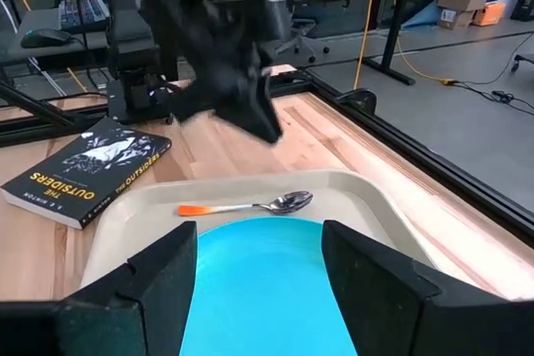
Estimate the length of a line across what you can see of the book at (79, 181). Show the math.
Physical size ≈ 21.3 cm
Edge pixels: (33, 212), (151, 134)
Apparent size = sqrt((151 - 33)^2 + (212 - 134)^2) = 141 px
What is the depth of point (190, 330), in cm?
28.0
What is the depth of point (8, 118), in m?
0.619
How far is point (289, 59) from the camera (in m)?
3.397
